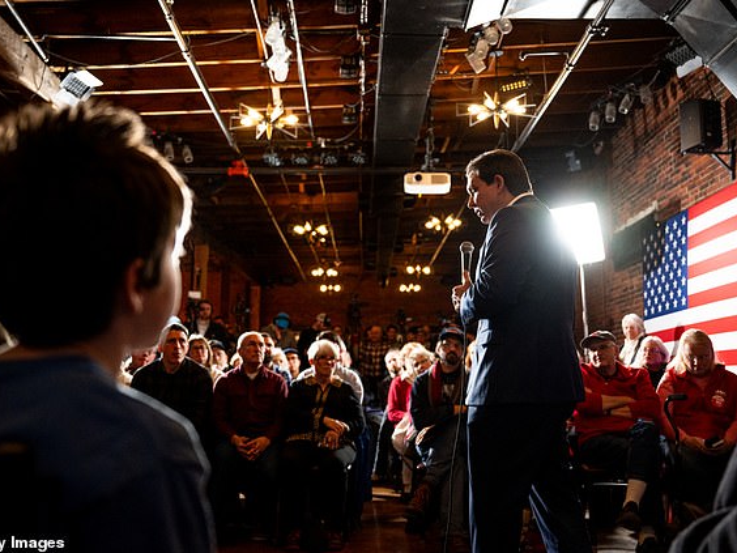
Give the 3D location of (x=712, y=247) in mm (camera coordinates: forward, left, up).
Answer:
(6265, -3162, 264)

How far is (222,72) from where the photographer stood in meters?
6.96

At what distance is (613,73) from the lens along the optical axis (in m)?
7.32

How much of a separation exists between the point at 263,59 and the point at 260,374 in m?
3.17

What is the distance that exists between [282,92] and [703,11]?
179 inches

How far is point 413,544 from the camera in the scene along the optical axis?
14.3 ft

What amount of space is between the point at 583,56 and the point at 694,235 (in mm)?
2093

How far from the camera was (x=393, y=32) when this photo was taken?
517cm

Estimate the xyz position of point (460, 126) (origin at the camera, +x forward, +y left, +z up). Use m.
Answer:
(8.72, -1.18, 1.93)

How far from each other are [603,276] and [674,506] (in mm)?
5489

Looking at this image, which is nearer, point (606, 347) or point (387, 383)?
point (606, 347)

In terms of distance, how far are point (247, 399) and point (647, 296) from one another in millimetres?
4941

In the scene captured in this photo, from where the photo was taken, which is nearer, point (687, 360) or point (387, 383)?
point (687, 360)

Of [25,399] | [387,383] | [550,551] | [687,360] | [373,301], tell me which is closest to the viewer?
[25,399]

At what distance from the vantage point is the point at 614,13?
4844 mm

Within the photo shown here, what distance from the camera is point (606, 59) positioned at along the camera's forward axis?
689cm

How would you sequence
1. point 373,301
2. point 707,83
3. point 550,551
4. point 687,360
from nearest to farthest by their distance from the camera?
point 550,551 < point 687,360 < point 707,83 < point 373,301

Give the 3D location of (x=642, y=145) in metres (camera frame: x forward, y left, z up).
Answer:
(8.00, -3.21, 1.53)

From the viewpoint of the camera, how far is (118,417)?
55 cm

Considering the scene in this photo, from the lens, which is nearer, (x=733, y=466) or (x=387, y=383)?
(x=733, y=466)

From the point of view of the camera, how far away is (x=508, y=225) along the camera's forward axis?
2.35 m

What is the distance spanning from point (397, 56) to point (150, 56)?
2472 millimetres

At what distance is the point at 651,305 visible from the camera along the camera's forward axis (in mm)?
7577
